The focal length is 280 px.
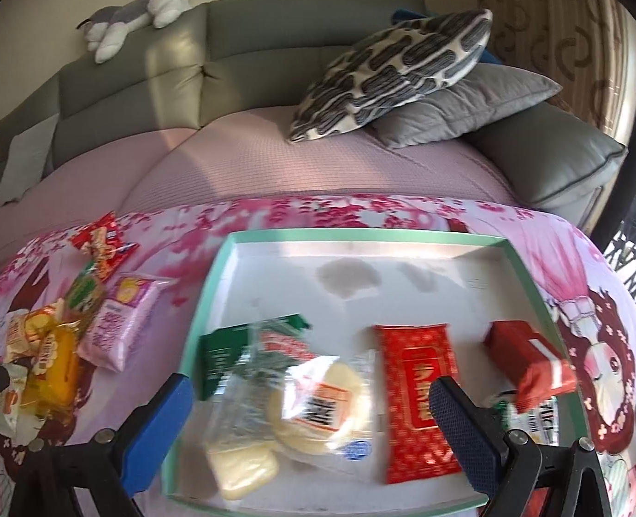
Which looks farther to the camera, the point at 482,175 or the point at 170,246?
the point at 482,175

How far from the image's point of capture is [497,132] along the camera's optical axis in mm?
437

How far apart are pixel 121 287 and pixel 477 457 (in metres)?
0.276

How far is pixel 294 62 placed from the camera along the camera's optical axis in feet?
2.387

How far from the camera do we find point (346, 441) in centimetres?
12.4

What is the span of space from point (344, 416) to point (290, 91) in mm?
875

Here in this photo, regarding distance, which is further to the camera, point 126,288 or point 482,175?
point 482,175

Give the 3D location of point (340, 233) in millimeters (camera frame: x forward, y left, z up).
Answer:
(264, -21, 23)

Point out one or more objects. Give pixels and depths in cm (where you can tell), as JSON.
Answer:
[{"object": "plush toy", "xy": [137, 9]}, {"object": "red block packet", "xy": [529, 360], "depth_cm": 14.0}, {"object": "green-rimmed tray", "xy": [395, 235], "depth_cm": 26.2}, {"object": "clear-wrapped bun", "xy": [316, 405]}, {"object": "dark green packet", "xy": [224, 355], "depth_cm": 17.2}, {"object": "flat red packet", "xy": [419, 391], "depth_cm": 16.3}]

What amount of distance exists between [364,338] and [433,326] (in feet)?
0.179

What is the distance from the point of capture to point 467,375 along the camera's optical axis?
7.07 inches

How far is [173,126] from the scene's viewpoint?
2.616 feet

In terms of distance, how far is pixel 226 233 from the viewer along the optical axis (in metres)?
0.309

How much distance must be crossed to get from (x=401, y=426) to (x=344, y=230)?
17.4 centimetres

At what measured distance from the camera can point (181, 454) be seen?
14.0 cm

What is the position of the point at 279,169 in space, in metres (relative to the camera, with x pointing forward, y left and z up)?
(0.421, 0.059, 0.138)

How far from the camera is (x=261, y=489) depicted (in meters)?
0.128

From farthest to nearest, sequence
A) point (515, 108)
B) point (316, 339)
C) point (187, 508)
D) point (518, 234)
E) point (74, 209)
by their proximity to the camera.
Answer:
point (74, 209) → point (515, 108) → point (518, 234) → point (316, 339) → point (187, 508)
